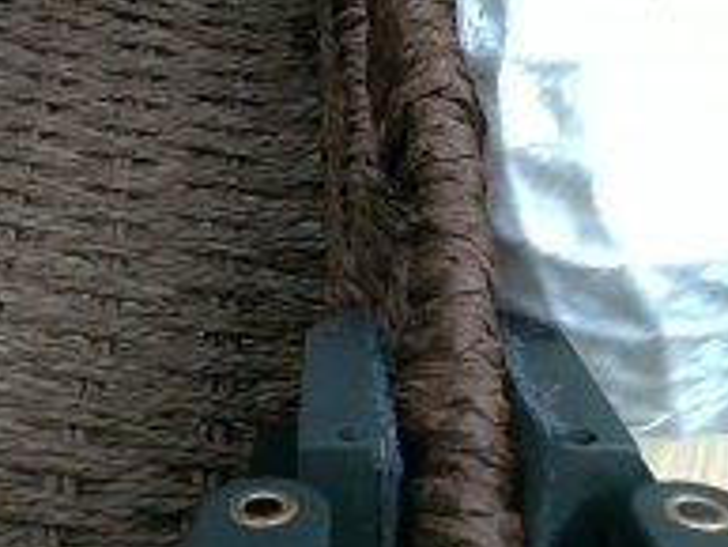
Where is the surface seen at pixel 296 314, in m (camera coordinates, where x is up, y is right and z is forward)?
(-0.011, -0.018, 0.214)

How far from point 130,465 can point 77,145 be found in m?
0.10

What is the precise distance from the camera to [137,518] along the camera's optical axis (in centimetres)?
18.1

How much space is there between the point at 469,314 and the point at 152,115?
181 mm

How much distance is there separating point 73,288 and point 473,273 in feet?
0.49

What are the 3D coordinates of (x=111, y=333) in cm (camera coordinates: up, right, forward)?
(-1.5, -6.4, 20.6)

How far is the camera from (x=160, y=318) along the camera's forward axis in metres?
0.21

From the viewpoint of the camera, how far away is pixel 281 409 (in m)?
0.20

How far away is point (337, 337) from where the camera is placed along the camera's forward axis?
0.10m

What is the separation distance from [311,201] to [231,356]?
5.3 cm

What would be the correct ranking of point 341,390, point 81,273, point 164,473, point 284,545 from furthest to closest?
point 81,273
point 164,473
point 341,390
point 284,545

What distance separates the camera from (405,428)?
85 mm

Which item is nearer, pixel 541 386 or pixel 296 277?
pixel 541 386

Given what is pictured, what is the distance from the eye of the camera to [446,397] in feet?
0.27

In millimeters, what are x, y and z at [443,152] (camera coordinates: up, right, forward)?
(14, 9, 97)

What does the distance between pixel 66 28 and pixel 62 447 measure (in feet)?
0.46

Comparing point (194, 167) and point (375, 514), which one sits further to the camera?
point (194, 167)

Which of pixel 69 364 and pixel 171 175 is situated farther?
pixel 171 175

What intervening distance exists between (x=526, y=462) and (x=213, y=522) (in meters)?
0.03

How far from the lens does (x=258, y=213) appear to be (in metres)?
0.23

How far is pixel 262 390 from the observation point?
202mm

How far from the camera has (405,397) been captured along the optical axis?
8.7 cm

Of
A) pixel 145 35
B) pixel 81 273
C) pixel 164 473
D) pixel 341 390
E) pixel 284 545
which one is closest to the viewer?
pixel 284 545
